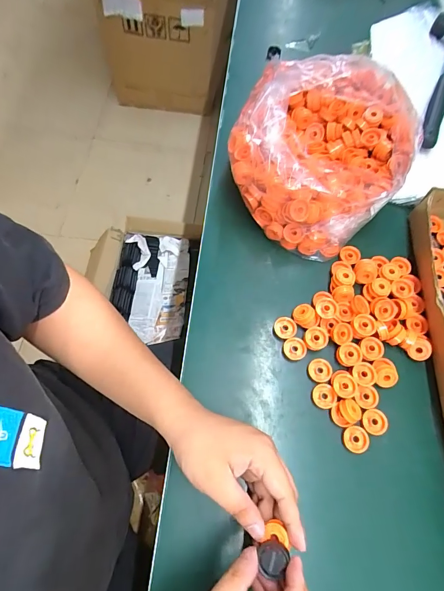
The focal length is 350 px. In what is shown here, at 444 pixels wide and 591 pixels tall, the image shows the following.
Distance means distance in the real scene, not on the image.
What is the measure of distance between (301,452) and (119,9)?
5.447 ft

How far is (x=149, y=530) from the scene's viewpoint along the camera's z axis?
23.01 inches

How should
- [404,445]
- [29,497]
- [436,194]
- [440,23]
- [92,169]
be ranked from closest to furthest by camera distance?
[29,497] → [404,445] → [436,194] → [440,23] → [92,169]

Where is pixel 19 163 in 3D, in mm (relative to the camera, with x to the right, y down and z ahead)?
(-921, -602, 1571)

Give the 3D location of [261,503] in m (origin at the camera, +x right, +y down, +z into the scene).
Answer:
(0.036, 0.187, 0.311)

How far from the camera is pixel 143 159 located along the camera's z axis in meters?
1.474

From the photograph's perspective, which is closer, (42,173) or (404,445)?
(404,445)

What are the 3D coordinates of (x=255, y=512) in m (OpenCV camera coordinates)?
(0.028, 0.180, 0.288)

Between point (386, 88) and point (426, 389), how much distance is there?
0.393m

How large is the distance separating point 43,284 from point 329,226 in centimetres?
32.0

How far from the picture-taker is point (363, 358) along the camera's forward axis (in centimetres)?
39.1

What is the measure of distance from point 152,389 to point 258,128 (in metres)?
0.295

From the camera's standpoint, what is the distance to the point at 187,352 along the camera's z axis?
1.393ft

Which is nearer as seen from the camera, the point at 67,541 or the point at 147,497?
the point at 67,541

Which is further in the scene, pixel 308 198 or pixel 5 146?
pixel 5 146

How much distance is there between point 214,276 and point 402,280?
0.773ft

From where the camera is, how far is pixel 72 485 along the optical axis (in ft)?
1.026

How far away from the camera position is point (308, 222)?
41.6 cm

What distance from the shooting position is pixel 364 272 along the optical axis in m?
0.425

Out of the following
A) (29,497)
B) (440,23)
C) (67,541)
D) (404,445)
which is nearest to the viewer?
(29,497)

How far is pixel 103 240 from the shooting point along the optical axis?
1.131 m

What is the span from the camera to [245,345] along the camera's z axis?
0.413m

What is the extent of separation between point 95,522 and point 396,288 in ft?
1.383
